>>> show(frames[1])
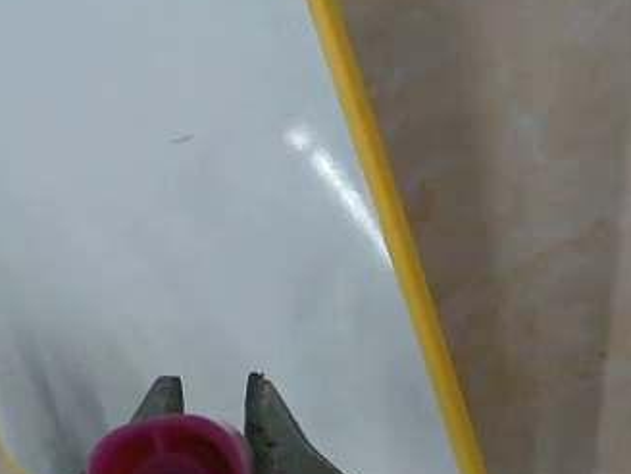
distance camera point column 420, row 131 Close to 13.6 in.
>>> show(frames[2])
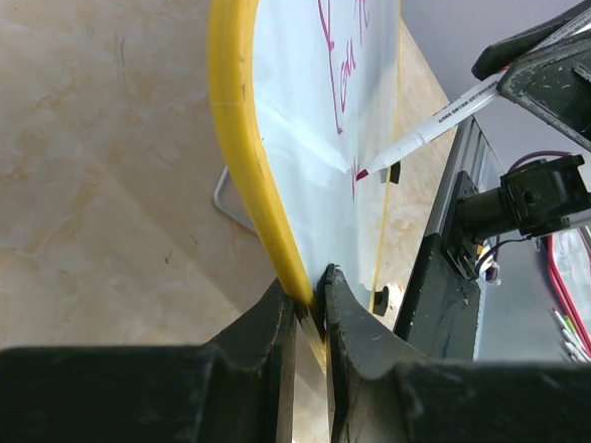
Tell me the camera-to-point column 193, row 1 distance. Somewhere near 12.1 in.
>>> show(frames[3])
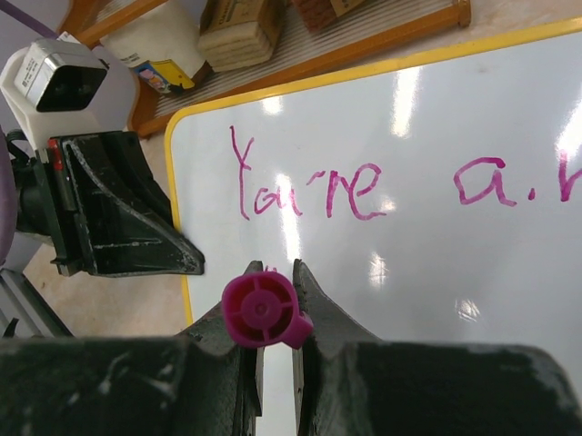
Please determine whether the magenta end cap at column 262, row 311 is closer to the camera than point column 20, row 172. Yes
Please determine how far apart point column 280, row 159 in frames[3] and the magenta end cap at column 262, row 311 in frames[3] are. approx 5.5 in
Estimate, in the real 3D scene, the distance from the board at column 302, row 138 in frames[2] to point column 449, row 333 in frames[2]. My estimate is 15.5 in.
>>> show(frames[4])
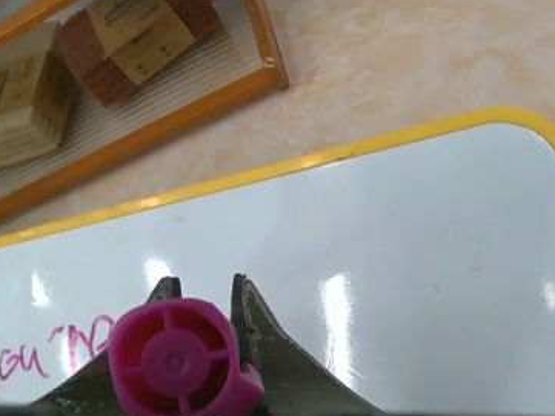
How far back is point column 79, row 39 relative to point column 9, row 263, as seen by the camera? 11.8 in farther.
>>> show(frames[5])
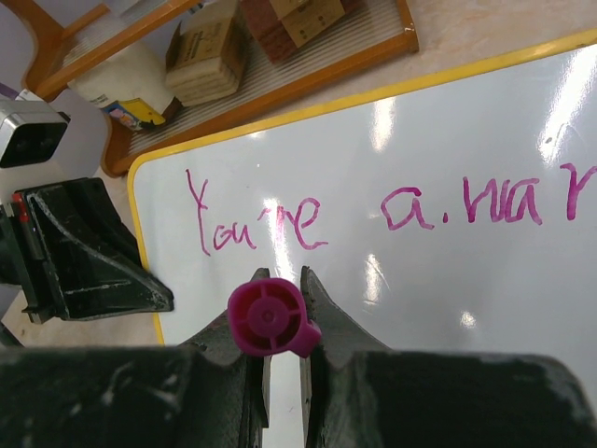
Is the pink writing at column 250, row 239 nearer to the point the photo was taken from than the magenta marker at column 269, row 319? No
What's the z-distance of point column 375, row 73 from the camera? Point column 375, row 73 sits about 17.2 in away.
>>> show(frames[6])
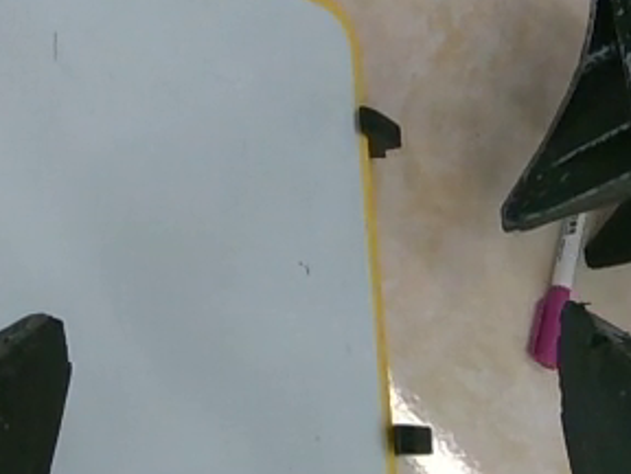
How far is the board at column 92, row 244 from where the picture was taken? The board at column 92, row 244 sits about 11.4 in away.
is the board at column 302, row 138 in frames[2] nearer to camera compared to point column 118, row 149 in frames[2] Yes
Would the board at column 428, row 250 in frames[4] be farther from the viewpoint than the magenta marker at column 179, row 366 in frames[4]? Yes
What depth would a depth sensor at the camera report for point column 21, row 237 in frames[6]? Close to 10.6 in.
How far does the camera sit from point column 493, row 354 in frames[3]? It's about 1.3 in away.
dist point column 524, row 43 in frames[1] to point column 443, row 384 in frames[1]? It's about 6.2 in.
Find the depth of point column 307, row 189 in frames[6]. Estimated at 14.9 in.
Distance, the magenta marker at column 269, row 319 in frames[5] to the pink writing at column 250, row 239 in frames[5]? It comes to 6.0 in.
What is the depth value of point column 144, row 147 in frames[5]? Roughly 22.9 in.
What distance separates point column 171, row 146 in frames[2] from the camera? Approximately 10.0 in.
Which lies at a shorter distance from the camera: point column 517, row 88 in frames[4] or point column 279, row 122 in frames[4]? Pretty sure it's point column 517, row 88 in frames[4].
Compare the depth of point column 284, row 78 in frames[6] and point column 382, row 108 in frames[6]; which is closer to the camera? point column 284, row 78 in frames[6]
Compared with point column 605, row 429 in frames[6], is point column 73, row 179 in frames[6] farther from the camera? Yes
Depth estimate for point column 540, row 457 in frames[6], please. About 17.0 in from the camera.
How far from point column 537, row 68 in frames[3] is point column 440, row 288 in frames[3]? Best guess: 4.0 in.
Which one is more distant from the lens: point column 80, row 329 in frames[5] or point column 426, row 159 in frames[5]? Point column 80, row 329 in frames[5] is further.
